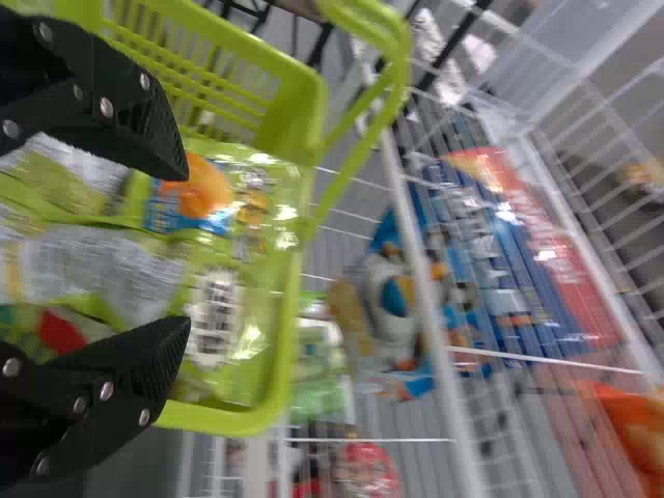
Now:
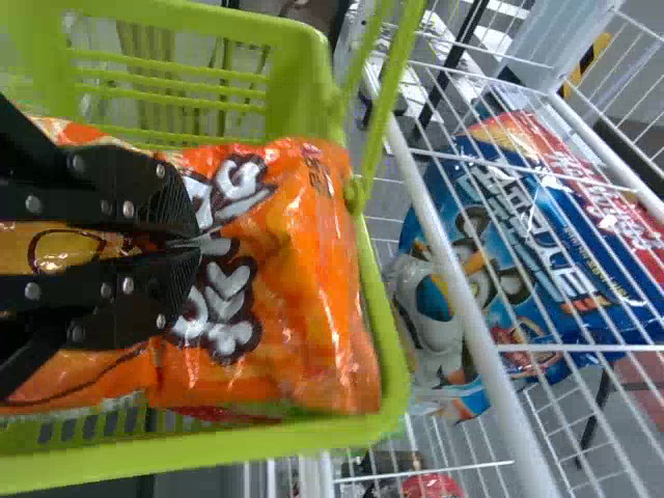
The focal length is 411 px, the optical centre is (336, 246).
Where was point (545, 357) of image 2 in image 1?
[479, 357]
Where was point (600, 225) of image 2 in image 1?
[537, 258]
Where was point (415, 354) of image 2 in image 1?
[372, 342]
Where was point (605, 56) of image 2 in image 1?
[572, 92]
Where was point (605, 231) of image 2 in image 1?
[540, 264]
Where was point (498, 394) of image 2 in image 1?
[446, 380]
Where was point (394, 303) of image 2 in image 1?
[360, 295]
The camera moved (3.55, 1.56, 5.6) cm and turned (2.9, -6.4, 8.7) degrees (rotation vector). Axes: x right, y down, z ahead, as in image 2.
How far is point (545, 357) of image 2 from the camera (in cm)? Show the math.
Match in image 1: (479, 357)
Lens distortion: small
With the camera's turn undone = (479, 357) rotated by (-2.9, 6.4, -8.7) degrees = (553, 358)
Disparity in x = 553 - 545 = 8 px, too small to triangulate
Depth ≈ 33.8 cm
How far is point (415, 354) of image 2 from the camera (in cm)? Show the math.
Match in image 1: (372, 342)
Lens distortion: small
With the camera's turn undone = (372, 342) rotated by (-2.9, 6.4, -8.7) degrees = (436, 356)
Disparity in x = 436 - 415 = 21 px
Pixels from centre = 436 - 336 = 100 px
Depth = (focal length * move right - pixels from centre * move ahead) / disparity = (411 * 3.55 - 100 * 5.6) / 21 = (1459.05 - 560) / 21 = 899.05 / 21 = 42.8 cm
